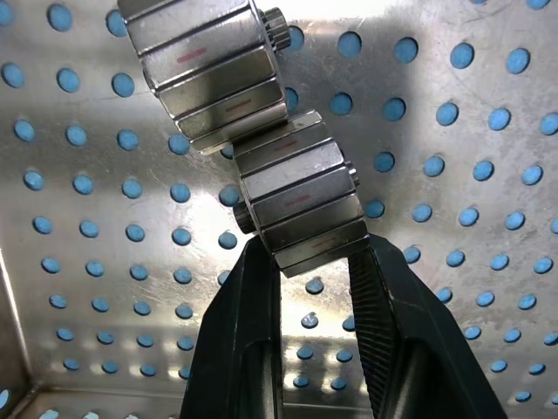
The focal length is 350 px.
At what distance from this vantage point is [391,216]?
0.121 m

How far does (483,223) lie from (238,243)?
0.087 meters

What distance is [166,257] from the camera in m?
0.126

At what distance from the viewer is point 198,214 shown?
12.0 centimetres

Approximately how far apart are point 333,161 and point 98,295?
108 mm

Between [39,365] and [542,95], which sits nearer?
[542,95]

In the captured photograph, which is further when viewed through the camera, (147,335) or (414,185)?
(147,335)

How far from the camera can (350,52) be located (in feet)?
0.335

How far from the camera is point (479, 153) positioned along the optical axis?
0.112 m

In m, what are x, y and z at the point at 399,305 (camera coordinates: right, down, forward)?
(0.025, 0.018, 0.067)

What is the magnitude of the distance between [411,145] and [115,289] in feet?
0.391

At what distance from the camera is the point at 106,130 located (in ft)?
0.360

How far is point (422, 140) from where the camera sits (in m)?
0.111

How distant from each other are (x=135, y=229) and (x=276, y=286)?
6.8cm

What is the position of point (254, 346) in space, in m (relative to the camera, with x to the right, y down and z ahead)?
(-0.004, 0.024, 0.062)

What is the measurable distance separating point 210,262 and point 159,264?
0.019 m

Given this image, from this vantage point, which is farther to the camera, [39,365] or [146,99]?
[39,365]

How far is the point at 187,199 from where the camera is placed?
0.388ft

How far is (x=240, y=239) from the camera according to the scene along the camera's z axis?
0.406 ft

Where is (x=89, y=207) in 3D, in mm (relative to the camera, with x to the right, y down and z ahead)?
(-65, -2, 119)

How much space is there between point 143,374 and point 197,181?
0.091 metres
